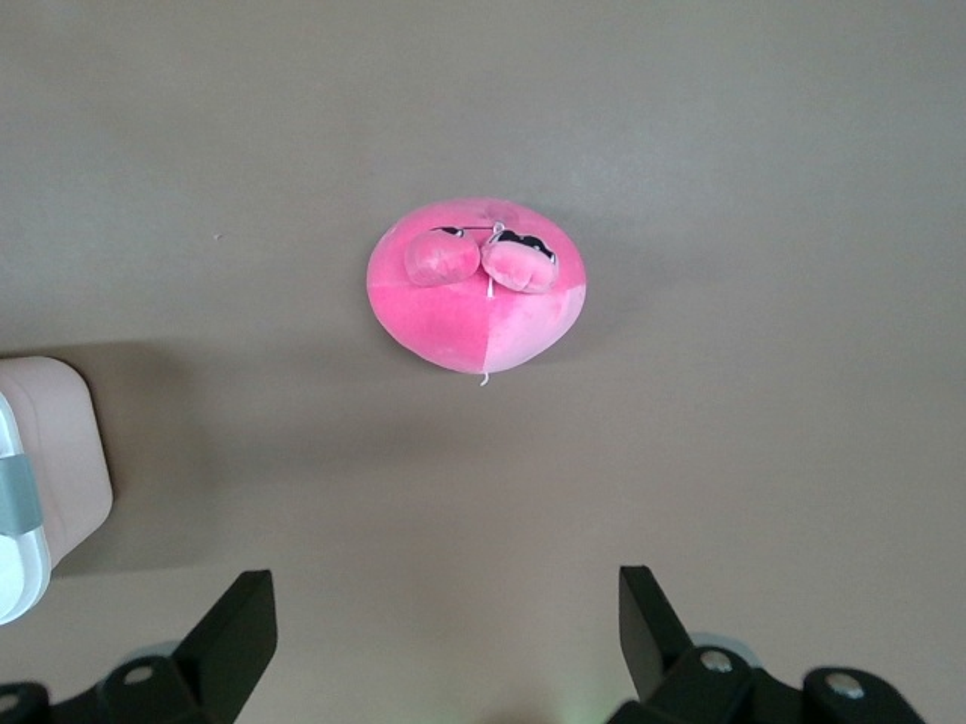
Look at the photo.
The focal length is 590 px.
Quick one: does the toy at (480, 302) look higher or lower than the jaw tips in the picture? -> Higher.
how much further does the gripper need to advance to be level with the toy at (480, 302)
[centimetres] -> 28.5 centimetres.
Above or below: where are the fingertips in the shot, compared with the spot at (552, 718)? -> Above.
